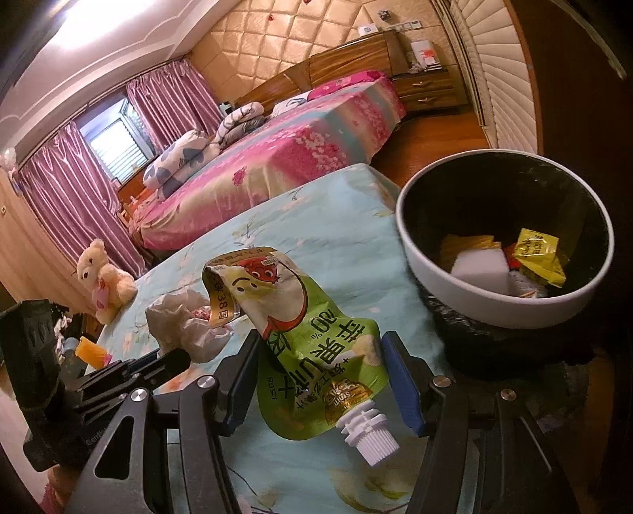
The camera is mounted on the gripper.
The spot at (192, 232) or the spot at (247, 109): which one is farther away from the camera? The spot at (247, 109).
camera to the spot at (462, 168) distance pls
Measure in metres. 0.20 m.
Of the spot at (415, 289) and the spot at (406, 385), which one is farther from the camera? The spot at (415, 289).
i need the depth for the spot at (272, 307)
Measure in metres. 0.11 m.
How far off is the spot at (164, 174) from whoever took this picture in metres? 1.38 m.
The spot at (272, 307) to the spot at (164, 174), how far in metres? 1.82 m.
